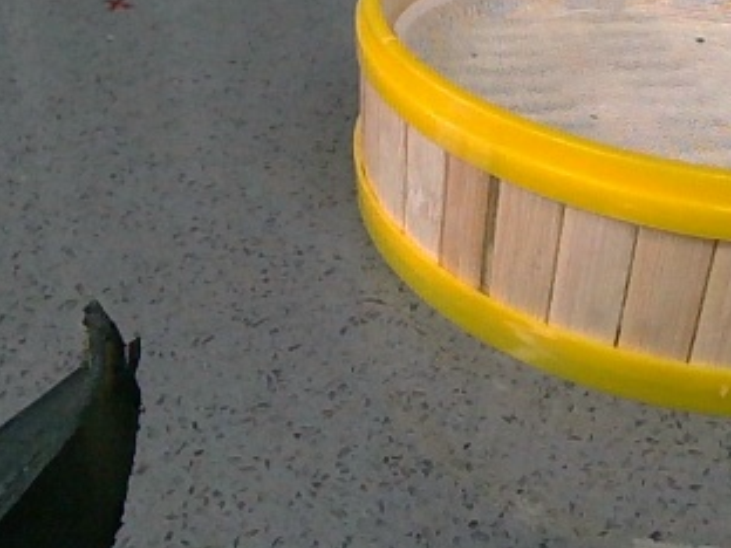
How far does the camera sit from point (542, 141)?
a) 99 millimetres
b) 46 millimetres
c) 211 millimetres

c)

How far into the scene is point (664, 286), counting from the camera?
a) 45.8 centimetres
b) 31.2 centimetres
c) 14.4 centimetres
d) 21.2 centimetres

d)

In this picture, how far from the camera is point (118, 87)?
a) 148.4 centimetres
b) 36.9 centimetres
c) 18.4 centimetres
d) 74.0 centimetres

b)

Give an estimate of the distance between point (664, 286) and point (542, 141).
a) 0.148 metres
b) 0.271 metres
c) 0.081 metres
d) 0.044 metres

d)

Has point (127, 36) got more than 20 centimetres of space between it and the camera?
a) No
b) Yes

b)

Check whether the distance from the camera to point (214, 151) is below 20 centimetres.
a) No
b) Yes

a)

